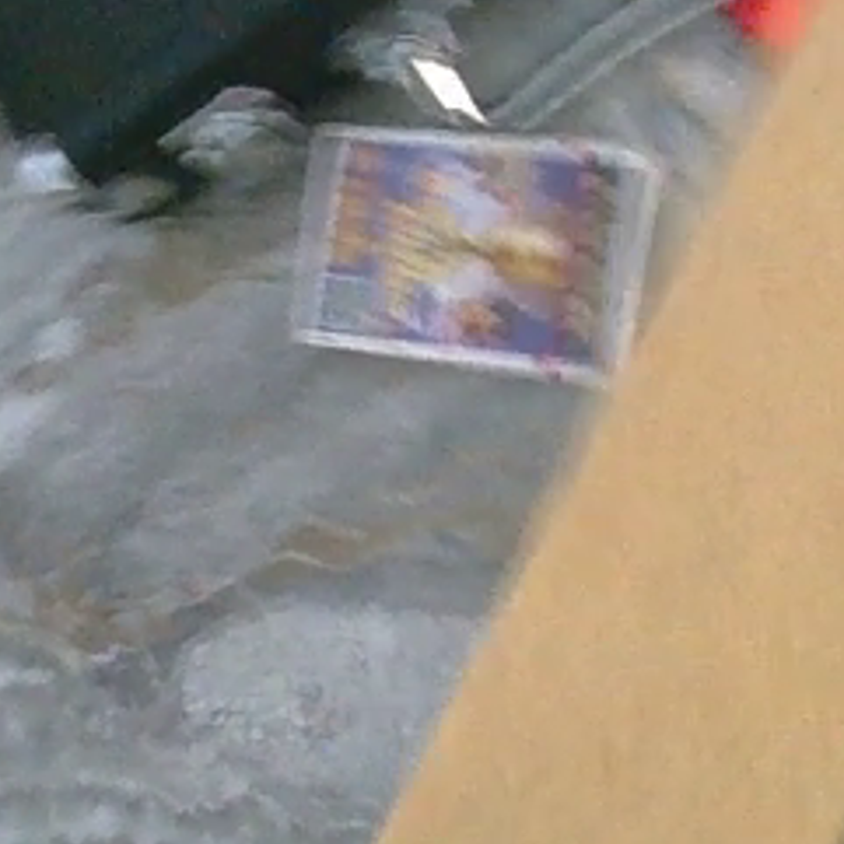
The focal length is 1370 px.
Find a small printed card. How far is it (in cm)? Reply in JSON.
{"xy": [471, 250], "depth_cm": 35.8}
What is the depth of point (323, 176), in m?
0.373
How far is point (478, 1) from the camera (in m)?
0.377
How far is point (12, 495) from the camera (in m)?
0.425
